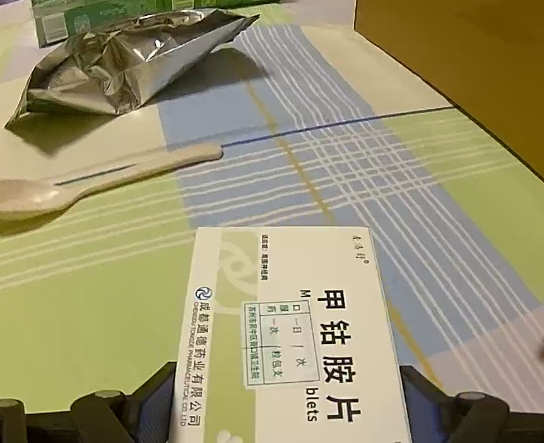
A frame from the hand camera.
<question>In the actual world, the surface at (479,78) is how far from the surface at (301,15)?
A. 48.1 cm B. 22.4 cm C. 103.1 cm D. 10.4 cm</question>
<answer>B</answer>
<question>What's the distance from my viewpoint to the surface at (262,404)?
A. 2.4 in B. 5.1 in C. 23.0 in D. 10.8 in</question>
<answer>B</answer>
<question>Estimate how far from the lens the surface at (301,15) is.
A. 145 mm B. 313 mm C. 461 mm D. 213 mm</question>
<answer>C</answer>
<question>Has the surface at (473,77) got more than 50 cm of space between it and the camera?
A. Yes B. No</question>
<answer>B</answer>
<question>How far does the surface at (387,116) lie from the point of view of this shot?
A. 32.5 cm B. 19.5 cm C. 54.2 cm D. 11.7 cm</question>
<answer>A</answer>
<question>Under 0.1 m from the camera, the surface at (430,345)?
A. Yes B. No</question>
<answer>B</answer>
